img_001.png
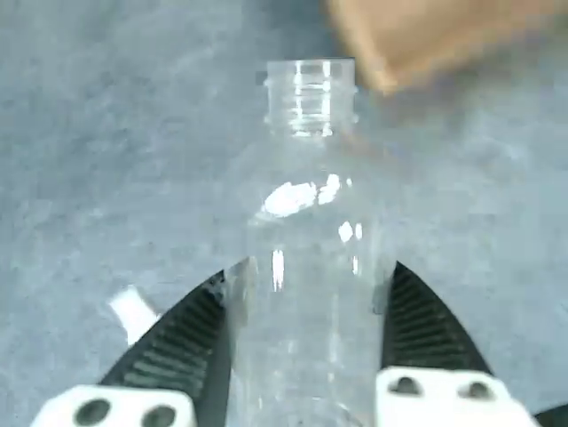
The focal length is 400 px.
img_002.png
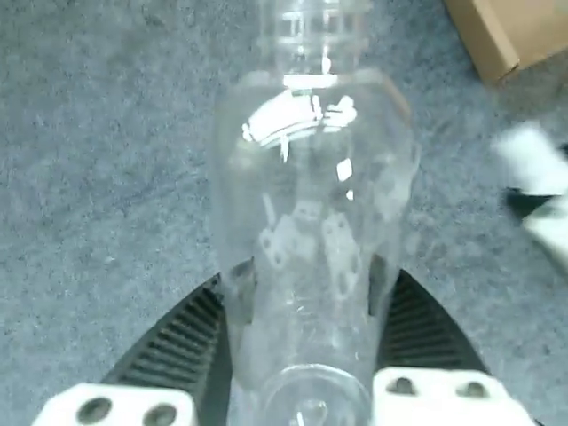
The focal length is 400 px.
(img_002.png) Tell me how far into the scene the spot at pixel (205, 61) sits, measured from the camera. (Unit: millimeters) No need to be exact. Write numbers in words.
Two hundred fifty-two millimetres

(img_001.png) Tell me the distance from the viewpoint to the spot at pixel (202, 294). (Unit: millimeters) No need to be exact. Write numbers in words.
One hundred twelve millimetres

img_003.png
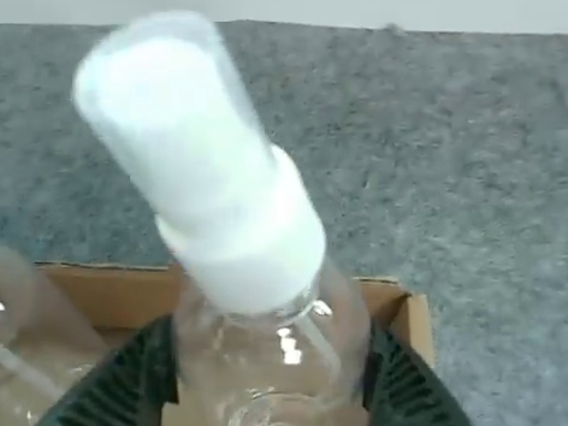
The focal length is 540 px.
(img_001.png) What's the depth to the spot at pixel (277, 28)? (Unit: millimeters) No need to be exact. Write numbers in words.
One hundred seventy-two millimetres

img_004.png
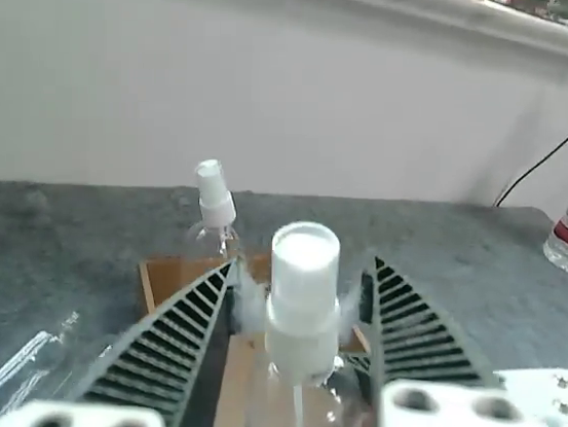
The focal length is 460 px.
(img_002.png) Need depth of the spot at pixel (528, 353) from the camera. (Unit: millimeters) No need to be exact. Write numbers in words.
Two hundred thirty millimetres

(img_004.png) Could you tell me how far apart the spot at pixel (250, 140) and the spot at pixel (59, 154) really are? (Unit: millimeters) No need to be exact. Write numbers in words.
One hundred ninety-nine millimetres

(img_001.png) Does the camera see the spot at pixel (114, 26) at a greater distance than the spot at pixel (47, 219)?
No

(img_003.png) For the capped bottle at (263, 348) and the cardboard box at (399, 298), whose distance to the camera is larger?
The cardboard box

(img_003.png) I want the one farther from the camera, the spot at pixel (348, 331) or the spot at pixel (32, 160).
The spot at pixel (32, 160)

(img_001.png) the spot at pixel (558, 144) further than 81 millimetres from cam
Yes

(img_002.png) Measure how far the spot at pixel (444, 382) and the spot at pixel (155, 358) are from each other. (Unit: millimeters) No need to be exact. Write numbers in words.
Sixty millimetres

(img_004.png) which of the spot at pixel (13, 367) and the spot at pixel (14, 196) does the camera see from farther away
The spot at pixel (14, 196)

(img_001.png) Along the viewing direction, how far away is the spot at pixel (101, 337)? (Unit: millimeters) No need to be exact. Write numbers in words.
Two hundred forty-five millimetres

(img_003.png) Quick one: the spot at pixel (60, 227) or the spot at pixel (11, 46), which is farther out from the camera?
The spot at pixel (11, 46)

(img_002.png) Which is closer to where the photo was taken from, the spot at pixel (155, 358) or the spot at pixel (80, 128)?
The spot at pixel (155, 358)

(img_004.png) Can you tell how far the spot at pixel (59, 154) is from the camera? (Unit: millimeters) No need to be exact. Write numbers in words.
Four hundred sixty millimetres

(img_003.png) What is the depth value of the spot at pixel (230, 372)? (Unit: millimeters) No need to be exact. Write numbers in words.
Ninety-eight millimetres

